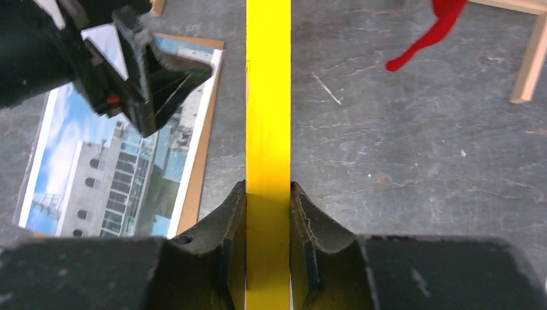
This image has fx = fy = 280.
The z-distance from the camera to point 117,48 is 19.2 inches.
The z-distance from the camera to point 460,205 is 16.7 inches.
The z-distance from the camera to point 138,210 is 19.1 inches.
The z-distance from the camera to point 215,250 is 2.4 inches.
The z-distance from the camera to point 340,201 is 17.6 inches.
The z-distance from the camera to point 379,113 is 17.3 inches.
